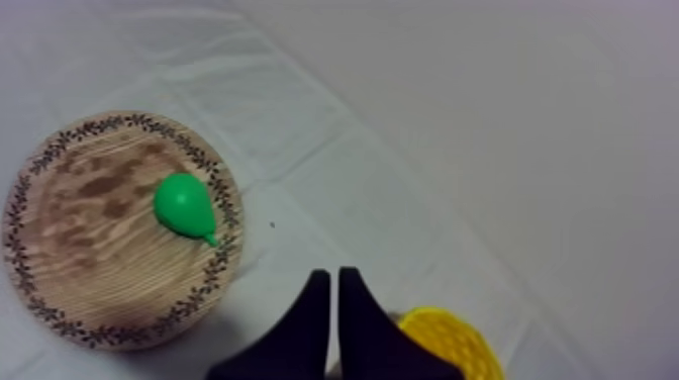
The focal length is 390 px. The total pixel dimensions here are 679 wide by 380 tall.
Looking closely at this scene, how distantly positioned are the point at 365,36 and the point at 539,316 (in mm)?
541

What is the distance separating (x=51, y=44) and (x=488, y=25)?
0.642 m

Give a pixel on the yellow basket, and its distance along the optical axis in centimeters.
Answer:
(451,338), 43.3 centimeters

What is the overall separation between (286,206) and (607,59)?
46.1cm

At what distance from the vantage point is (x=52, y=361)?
0.963 ft

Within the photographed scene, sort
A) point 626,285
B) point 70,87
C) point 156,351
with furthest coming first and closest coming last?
point 626,285 → point 70,87 → point 156,351

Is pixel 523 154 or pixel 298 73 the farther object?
pixel 298 73

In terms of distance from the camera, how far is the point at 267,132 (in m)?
0.539

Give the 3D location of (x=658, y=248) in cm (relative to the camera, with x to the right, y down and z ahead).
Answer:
(45.8, 8.5, 44.9)

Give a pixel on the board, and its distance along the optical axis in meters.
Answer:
(90, 253), 0.366 meters

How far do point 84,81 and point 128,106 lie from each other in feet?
0.286

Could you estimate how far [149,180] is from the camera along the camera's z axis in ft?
1.429

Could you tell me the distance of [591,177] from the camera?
477 mm

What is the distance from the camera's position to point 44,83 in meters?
0.416

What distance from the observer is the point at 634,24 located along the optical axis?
1.200ft

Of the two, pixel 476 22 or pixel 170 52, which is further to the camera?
pixel 170 52

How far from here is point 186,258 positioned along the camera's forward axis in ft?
1.353

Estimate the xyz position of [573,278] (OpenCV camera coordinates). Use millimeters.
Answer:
(362, 142, 554)

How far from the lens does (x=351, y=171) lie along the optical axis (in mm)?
569
